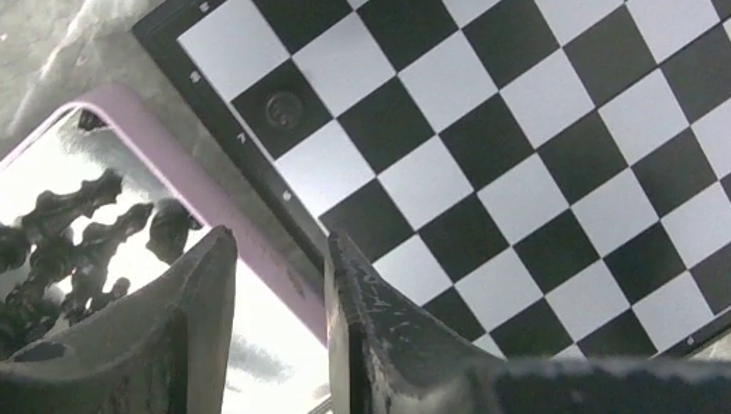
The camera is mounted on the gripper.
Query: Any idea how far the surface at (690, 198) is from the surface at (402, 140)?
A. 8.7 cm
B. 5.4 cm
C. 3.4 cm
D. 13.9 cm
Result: D
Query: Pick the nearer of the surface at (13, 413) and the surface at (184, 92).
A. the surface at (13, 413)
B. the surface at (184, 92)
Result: A
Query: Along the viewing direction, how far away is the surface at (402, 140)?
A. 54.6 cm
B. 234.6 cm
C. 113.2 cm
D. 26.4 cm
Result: D
